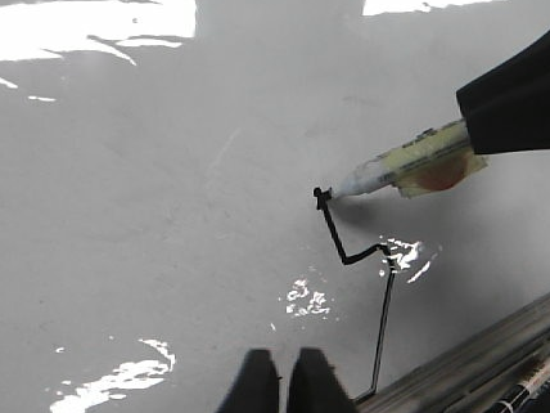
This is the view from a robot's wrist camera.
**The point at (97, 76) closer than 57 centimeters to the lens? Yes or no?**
Yes.

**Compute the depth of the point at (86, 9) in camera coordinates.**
27.2 centimeters.

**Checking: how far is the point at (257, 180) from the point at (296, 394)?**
20.7 centimeters.

